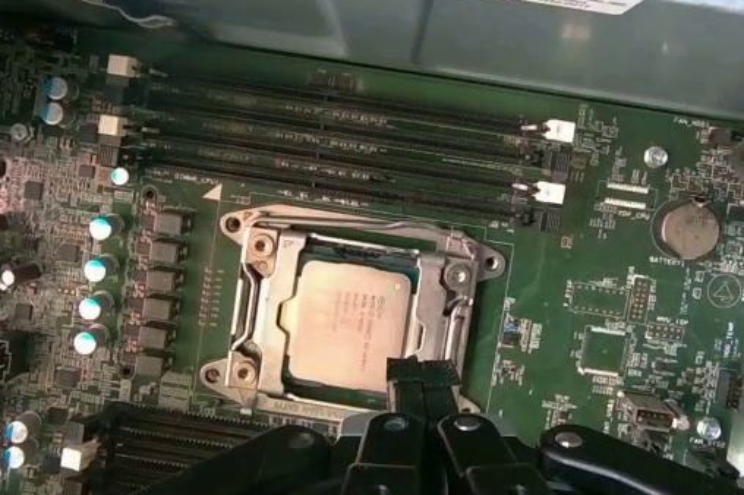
(1) Compute the norm of the vector from the coin cell battery at (684, 229) to the metal-framed socket at (257, 303). In cm, please.
Solution: ~15.5 centimetres
(2) What's the minimum gripper opening that fits around the coin cell battery? In cm, please.
Solution: ~2.4 centimetres
(3) how far away is the cpu from the camera in this shot
In cm, please.
Solution: ~20.5 centimetres
